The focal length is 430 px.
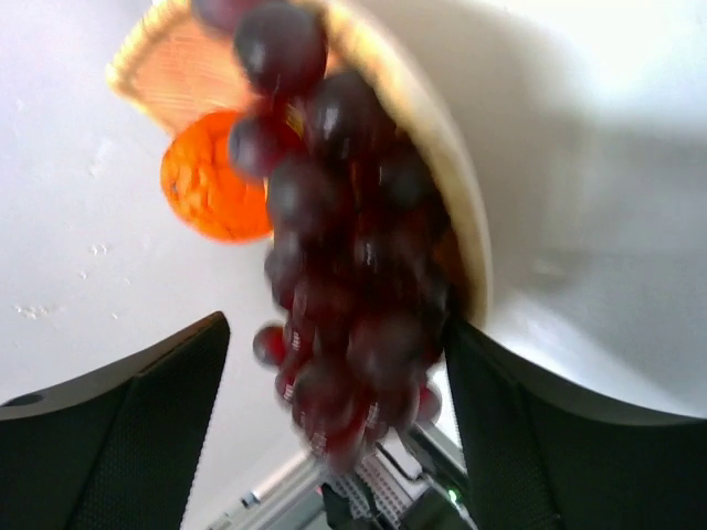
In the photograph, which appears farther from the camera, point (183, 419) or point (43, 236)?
point (43, 236)

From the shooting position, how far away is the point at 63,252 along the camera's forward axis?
0.418m

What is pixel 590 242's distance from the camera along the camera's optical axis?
12.0cm

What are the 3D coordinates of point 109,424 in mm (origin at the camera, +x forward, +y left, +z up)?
(76, 43, -27)

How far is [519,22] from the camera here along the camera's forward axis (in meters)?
0.098

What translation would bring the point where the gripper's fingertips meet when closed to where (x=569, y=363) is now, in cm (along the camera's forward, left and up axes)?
(1.1, -8.7, -1.8)

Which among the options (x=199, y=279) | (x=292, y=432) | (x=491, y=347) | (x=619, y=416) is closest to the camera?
(x=619, y=416)

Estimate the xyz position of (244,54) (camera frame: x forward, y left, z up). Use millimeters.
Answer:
(104, 26, 52)

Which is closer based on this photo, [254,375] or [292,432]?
[254,375]

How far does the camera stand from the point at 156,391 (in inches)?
3.70

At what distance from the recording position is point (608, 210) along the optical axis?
10.9 cm

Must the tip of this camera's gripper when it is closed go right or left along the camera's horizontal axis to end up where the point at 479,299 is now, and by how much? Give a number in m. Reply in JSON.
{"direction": "right", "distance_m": 0.044}

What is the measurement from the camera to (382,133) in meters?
0.107

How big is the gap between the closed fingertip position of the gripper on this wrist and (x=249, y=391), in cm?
53.6

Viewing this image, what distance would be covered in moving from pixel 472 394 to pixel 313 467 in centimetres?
74.0

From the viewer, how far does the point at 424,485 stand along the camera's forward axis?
1.318 feet

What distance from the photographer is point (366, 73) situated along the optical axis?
10.2 cm

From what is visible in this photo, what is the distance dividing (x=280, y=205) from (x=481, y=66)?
2.56 inches

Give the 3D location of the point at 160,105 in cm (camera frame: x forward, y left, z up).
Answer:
(23.9, 10.8, 9.3)

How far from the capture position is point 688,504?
4.3 cm

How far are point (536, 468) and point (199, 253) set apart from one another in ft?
1.589

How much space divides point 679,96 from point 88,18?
434mm

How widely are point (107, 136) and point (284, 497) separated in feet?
2.086

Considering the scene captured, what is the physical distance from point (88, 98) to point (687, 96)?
0.440m

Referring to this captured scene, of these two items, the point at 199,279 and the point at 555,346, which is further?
the point at 199,279

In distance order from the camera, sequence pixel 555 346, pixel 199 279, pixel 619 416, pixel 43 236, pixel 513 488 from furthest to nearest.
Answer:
pixel 199 279, pixel 43 236, pixel 555 346, pixel 513 488, pixel 619 416

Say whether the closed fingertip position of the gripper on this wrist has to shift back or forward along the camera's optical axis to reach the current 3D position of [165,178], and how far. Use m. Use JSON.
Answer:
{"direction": "forward", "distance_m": 0.058}
